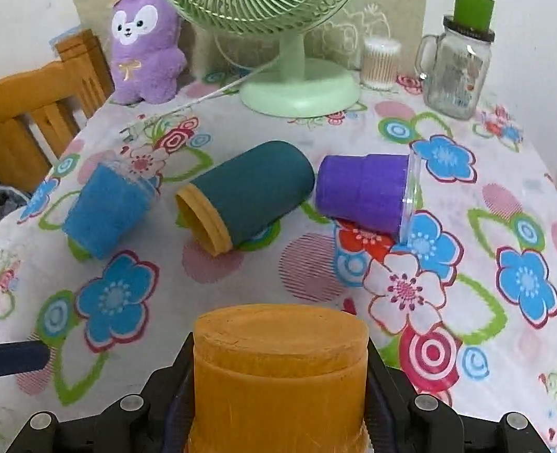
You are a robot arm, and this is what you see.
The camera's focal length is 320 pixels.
[request] Please compare the orange cup @ (278, 429) and the wooden chair @ (21, 122) and say which is nearer to the camera.
[reply] The orange cup.
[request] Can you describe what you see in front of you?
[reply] I see a table with a floral cloth, where an orange cup is at my gripper and blue, dark green and purple cups lie on their sides, with a plush toy, a green fan base and a glass jar behind them.
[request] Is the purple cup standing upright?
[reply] No, it's on its side.
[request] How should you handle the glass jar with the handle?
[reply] Gently and upright, since glass can break.
